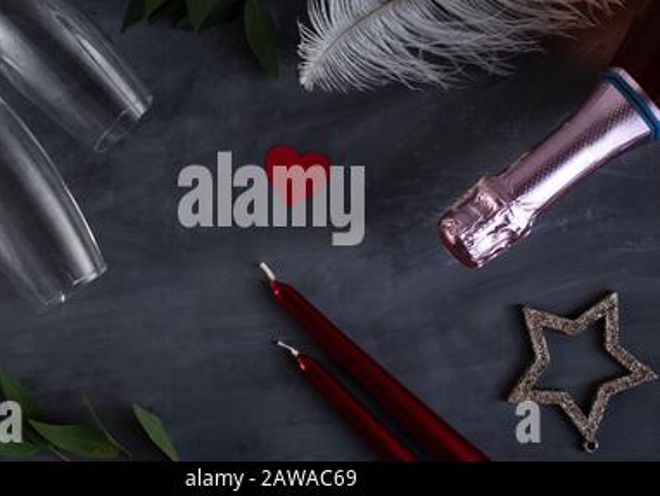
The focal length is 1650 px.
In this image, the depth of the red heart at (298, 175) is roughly 105.2 cm.
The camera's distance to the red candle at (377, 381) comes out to 102.4 cm.
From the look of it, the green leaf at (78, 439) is 104.0 cm from the camera.
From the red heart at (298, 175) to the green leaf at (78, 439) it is 21.7 cm.
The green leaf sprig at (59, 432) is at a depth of 103.6 cm.
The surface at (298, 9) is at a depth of 104.3 cm.
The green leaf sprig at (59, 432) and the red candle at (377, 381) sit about 20.2 cm from each other.
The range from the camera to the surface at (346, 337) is 103.5 cm.
